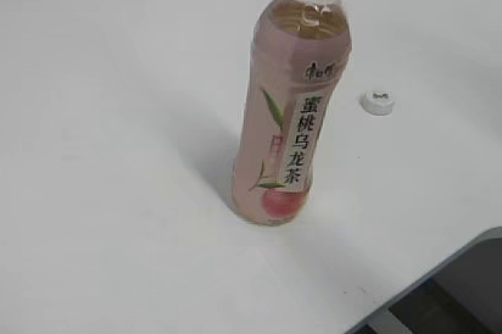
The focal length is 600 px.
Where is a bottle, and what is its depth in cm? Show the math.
Position in the image: (301, 46)
Edges: (251, 71), (330, 94)
Size in pixels = sqrt((330 - 251)**2 + (94 - 71)**2) = 82 px
Actual size ~ 5.3 cm
Distance = focal length * actual size / size in pixels = 600 * 5.3 / 82 = 38.8 cm
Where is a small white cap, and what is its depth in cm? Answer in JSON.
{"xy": [377, 101], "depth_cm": 58.4}
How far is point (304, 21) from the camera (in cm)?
36.2
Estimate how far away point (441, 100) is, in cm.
60.5
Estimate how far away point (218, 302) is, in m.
0.43
